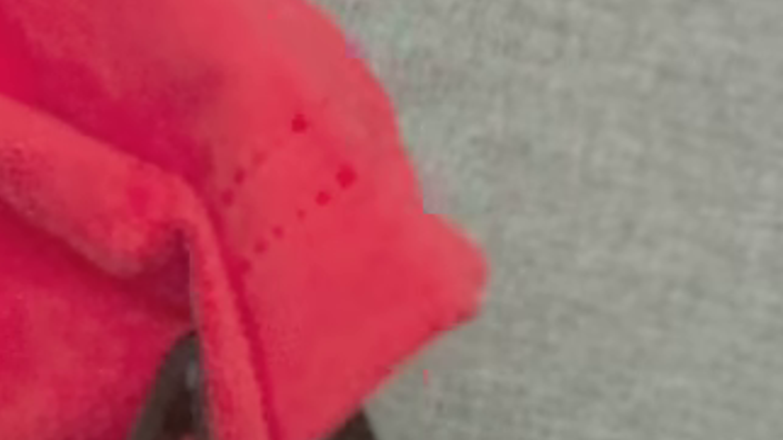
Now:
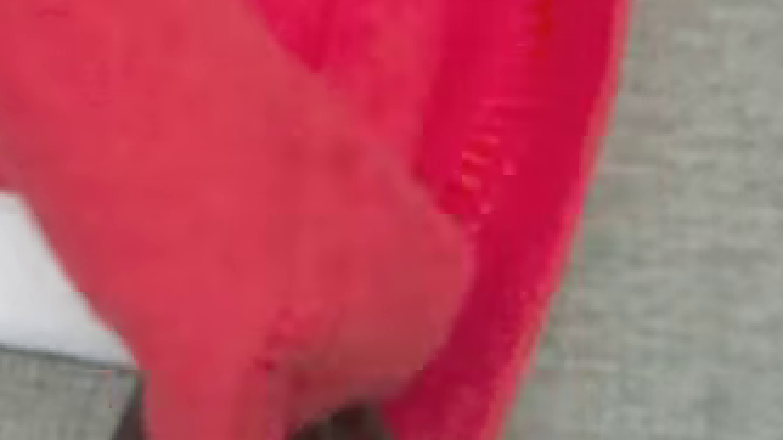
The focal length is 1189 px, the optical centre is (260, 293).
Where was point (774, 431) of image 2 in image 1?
out of view
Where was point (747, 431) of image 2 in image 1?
out of view
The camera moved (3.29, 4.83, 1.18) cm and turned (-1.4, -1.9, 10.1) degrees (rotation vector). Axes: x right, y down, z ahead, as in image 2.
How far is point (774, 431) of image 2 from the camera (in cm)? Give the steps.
Same point in image 1: out of view, so can't triangulate
Depth: about 10.0 cm
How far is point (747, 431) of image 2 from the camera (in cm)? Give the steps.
Same point in image 1: out of view, so can't triangulate
Depth: about 10.0 cm
